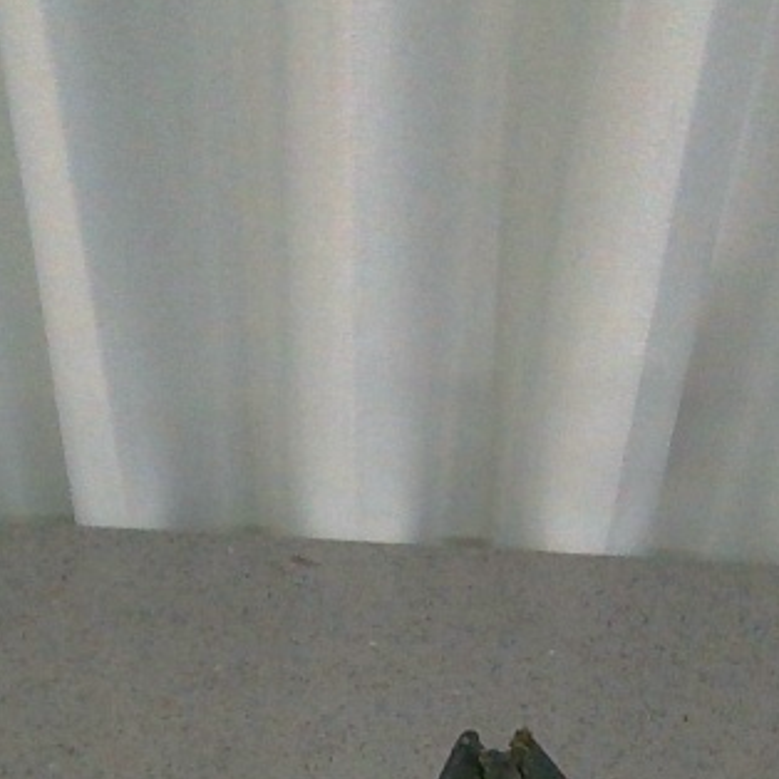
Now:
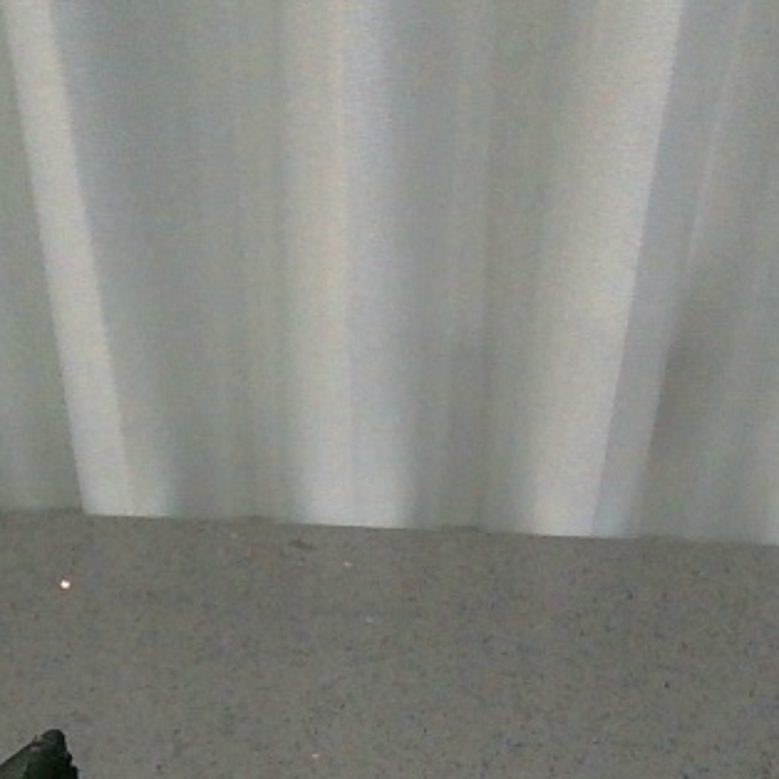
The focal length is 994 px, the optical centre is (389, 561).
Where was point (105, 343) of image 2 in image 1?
[98, 350]
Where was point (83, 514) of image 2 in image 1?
[75, 525]
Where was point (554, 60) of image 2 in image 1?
[574, 55]
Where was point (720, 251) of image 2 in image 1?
[746, 259]
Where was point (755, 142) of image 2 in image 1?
out of view
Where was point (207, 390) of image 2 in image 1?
[205, 398]
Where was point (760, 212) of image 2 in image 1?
out of view
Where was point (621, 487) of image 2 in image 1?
[637, 503]
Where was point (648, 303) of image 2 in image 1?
[670, 313]
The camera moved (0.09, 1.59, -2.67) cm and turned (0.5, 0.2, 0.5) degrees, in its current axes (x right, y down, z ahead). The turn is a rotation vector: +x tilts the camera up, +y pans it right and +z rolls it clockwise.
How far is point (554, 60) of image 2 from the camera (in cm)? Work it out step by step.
Same point in image 1: (574, 55)
Lens distortion: small
Without the rotation = (574, 55) rotated by (-0.5, -0.2, -0.5) degrees = (565, 65)
Disparity in x = 565 - 554 = 11 px
Pixels from centre = 565 - 389 = 176 px
Depth = (focal length * move right - pixels from centre * move ahead) / disparity = (994 * 0.09 - 176 * (-2.67)) / 11 = (89.46 - (-469.92)) / 11 = 559.38 / 11 = 50.9 cm
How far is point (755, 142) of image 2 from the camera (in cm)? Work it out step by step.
Same point in image 1: out of view, so can't triangulate
Depth ≈ 53.1 cm
